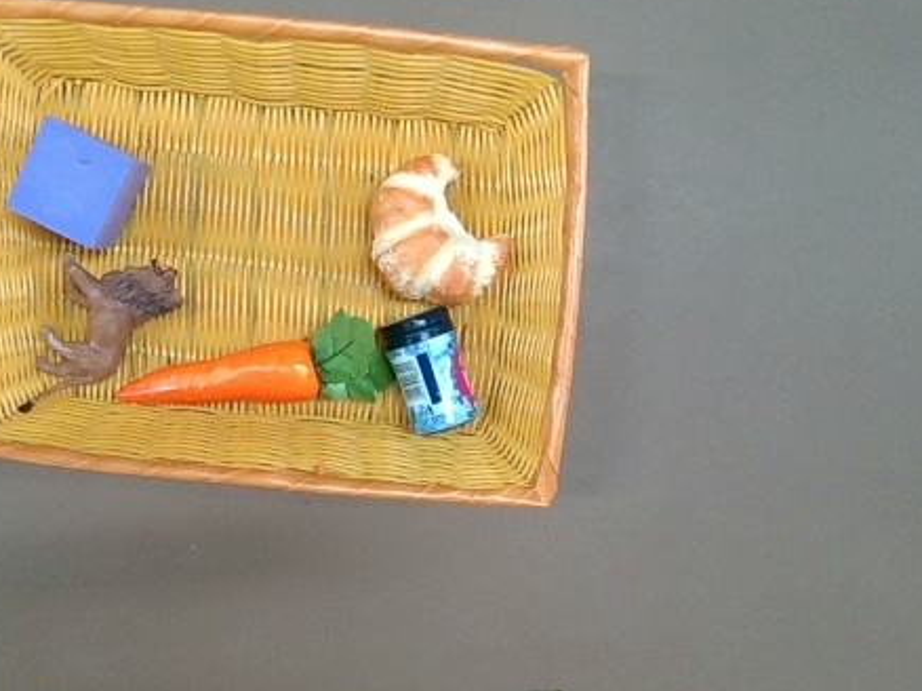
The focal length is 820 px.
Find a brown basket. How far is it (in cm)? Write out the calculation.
Pixel: (270, 123)
Opposite edges: (235, 481), (273, 19)
Size in pixels = √((273 − 235)² + (481 − 19)²) = 464 px
Actual size ≈ 28.3 cm
Distance = focal length × actual size / size in pixels = 820 × 28.3 / 464 = 50.0 cm
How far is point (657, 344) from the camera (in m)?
0.57
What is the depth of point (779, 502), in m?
0.59
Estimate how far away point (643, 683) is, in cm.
60.5
